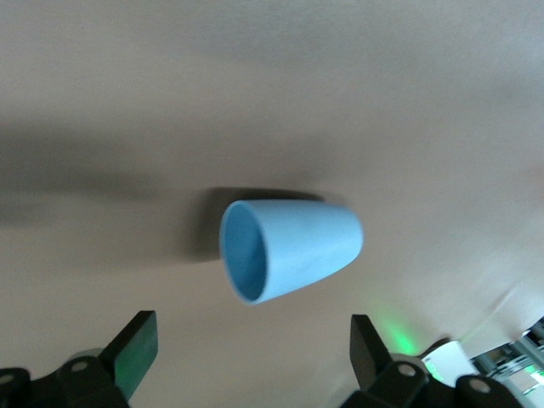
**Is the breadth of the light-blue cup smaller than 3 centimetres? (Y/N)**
N.

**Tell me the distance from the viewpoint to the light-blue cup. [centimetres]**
Roughly 22.3 centimetres.

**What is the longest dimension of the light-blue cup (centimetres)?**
About 11.9 centimetres.

